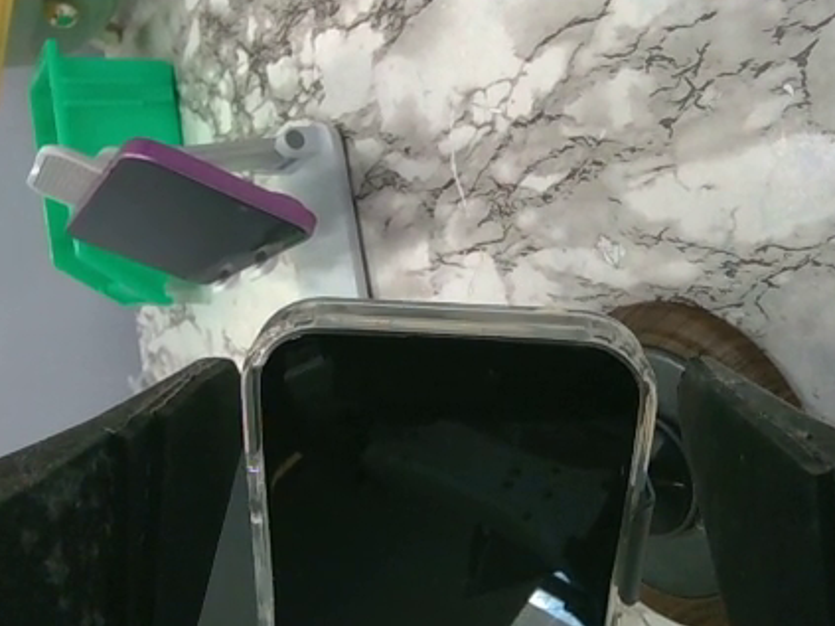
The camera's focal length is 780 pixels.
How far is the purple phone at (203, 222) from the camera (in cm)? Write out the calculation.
True size ≈ 7.0 cm
Edges: (99, 182), (279, 252)
Apparent size = √((279 − 99)² + (252 − 182)²) = 193 px
Distance from the camera = focal length × true size / apparent size = 780 × 7.0 / 193 = 28.3 cm
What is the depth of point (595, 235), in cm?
24.1
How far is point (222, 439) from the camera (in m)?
0.14
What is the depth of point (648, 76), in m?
0.22
